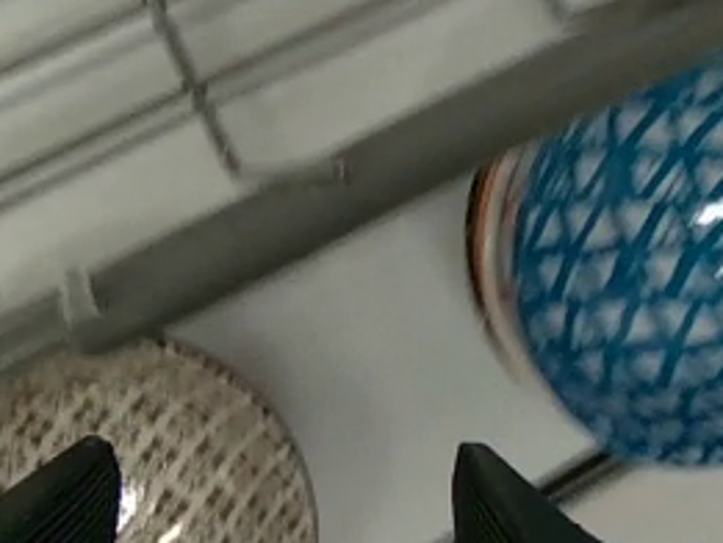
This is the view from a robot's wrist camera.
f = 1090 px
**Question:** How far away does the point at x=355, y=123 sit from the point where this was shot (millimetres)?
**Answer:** 342 millimetres

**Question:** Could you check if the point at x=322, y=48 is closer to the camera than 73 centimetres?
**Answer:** yes

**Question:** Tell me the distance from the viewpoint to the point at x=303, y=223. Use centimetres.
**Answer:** 13.8 centimetres

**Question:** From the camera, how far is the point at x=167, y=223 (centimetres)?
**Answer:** 33.2 centimetres

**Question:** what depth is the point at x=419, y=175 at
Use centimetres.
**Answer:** 13.9 centimetres

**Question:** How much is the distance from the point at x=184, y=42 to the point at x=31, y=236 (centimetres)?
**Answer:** 7.3 centimetres

